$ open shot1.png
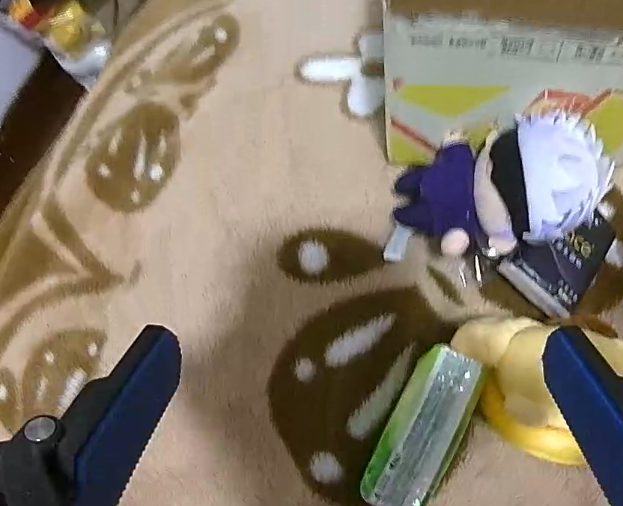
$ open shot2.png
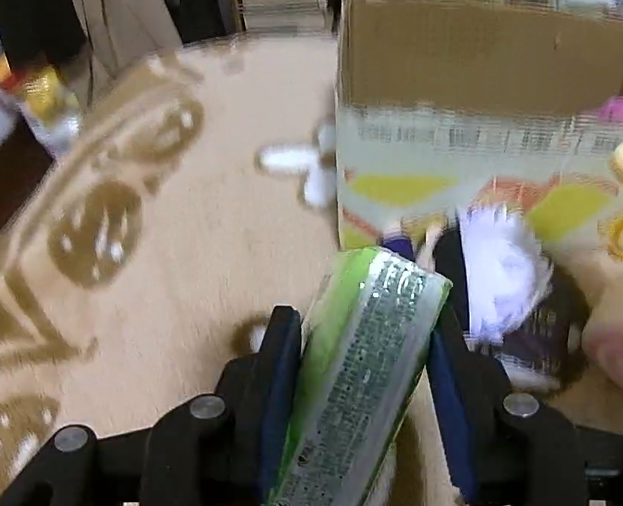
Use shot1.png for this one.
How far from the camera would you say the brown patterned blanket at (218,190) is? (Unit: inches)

11.6 inches

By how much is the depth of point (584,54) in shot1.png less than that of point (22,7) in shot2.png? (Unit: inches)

20.4 inches

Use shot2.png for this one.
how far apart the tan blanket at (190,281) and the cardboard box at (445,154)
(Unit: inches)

7.0 inches

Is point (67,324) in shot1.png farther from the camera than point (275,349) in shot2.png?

Yes

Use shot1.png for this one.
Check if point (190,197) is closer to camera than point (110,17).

Yes

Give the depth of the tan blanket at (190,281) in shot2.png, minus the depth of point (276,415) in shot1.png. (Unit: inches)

2.4 inches

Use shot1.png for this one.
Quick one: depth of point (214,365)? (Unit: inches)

9.8 inches

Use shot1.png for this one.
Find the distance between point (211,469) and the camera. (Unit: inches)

9.0 inches

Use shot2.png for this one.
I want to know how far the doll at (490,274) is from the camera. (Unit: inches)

8.1 inches

